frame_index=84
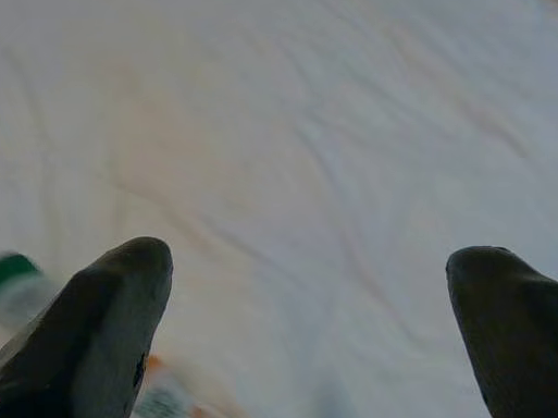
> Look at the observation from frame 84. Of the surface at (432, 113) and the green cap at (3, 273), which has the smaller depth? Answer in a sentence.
Comparing the surface at (432, 113) and the green cap at (3, 273), the smaller distance from the camera belongs to the green cap at (3, 273).
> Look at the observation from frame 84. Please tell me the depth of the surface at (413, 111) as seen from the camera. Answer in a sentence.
Measured from the camera, the surface at (413, 111) is 38.5 centimeters away.
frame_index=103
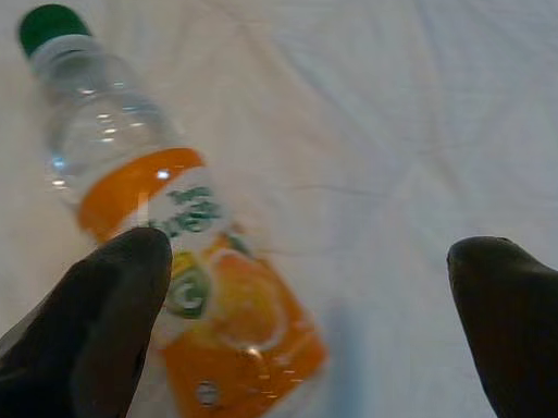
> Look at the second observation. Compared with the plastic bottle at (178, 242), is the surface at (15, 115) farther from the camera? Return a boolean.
true
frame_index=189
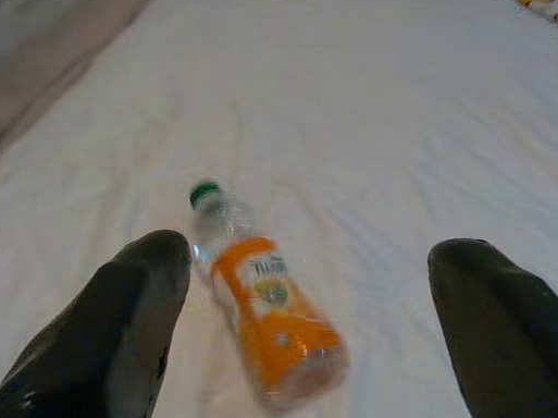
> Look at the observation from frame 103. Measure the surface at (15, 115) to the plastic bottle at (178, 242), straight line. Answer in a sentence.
The direct distance between the surface at (15, 115) and the plastic bottle at (178, 242) works out to 13.1 centimeters.
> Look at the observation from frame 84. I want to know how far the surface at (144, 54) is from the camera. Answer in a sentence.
The estimated depth of the surface at (144, 54) from the camera is 39.3 centimeters.
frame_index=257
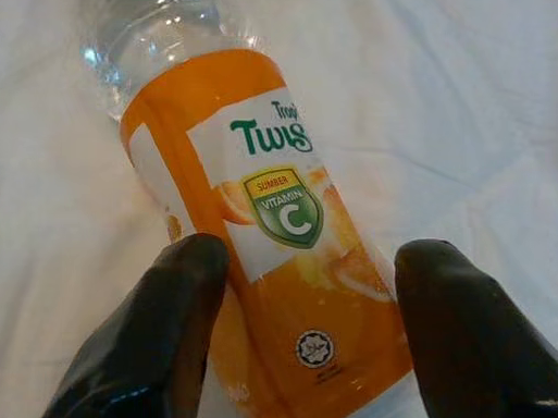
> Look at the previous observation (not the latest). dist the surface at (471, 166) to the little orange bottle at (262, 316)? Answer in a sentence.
The actual distance between the surface at (471, 166) and the little orange bottle at (262, 316) is close to 31.6 centimeters.
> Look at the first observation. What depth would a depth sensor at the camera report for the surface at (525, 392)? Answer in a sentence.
Measured from the camera, the surface at (525, 392) is 7.1 centimeters away.
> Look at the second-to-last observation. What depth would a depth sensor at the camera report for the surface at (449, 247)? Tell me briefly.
The surface at (449, 247) is at a depth of 9.9 centimeters.
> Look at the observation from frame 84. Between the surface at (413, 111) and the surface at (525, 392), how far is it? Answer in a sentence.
In the real scene, the surface at (525, 392) and the surface at (413, 111) are separated by 34.3 centimeters, point to point.
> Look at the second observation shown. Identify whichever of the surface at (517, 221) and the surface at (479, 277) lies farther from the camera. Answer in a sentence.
In terms of distance to the camera, between the surface at (517, 221) and the surface at (479, 277) the larger belongs to the surface at (517, 221).
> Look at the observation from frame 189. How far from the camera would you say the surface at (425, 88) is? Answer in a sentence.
Along the camera's viewing axis, the surface at (425, 88) is 61.6 centimeters out.
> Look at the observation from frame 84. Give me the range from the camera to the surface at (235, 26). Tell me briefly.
The surface at (235, 26) is at a depth of 42.8 centimeters.
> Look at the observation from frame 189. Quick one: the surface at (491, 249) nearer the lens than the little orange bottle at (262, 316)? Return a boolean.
true
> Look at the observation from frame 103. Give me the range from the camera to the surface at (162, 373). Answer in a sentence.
Looking through the camera, the surface at (162, 373) is about 19.5 centimeters away.
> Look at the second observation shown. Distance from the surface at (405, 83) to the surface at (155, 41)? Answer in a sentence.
The surface at (155, 41) and the surface at (405, 83) sit about 15.5 centimeters from each other.
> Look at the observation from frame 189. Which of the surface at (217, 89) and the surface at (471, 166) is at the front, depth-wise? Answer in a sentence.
Of the surface at (471, 166) and the surface at (217, 89), the one nearer the lens is the surface at (471, 166).
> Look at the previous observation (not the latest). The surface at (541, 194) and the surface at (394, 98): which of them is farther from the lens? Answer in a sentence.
Of the surface at (541, 194) and the surface at (394, 98), the camera is farther from the surface at (394, 98).
